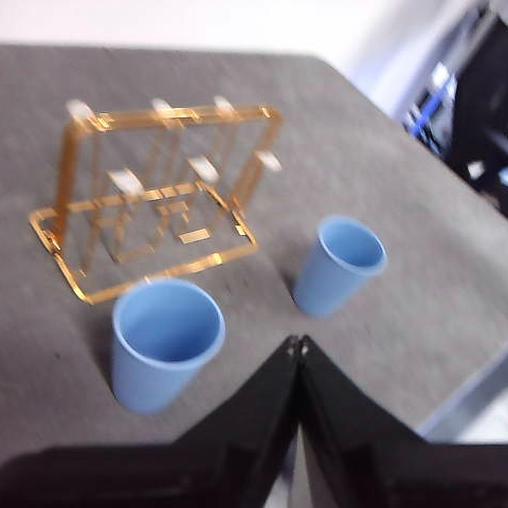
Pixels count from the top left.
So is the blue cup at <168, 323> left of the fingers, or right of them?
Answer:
My answer: left.
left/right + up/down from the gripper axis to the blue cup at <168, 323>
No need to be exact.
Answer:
You'd move 11 cm to the left and 14 cm down.
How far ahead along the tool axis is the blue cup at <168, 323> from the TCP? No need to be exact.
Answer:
Something like 26 cm.
